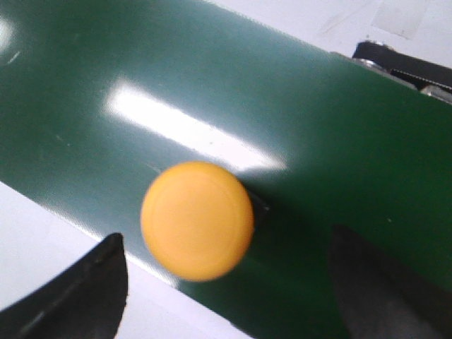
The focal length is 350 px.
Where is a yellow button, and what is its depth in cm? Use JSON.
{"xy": [196, 210], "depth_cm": 12.4}
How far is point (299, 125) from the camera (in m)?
0.185
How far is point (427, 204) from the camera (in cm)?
17.3
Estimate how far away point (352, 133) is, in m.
0.180
